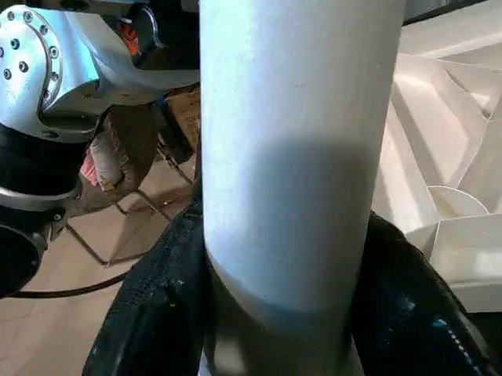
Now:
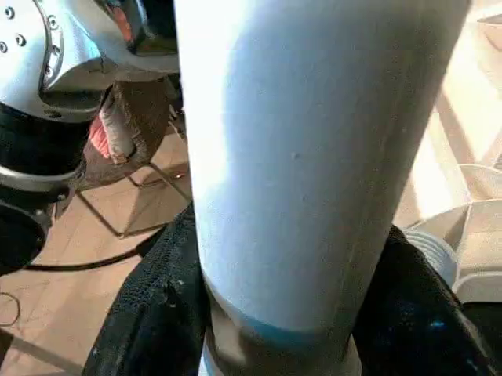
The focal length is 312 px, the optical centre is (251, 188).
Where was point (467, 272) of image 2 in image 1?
hidden
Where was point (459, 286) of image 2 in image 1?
hidden
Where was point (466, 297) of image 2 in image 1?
hidden
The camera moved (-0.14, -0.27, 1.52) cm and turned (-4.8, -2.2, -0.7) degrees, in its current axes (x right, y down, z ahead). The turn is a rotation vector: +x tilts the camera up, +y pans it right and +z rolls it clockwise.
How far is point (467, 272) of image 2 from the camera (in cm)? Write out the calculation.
Same point in image 1: hidden, so can't triangulate
Depth by eye ≈ 19.6 cm
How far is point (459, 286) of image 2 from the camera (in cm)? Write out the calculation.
Same point in image 1: hidden, so can't triangulate
Depth by eye ≈ 18.9 cm
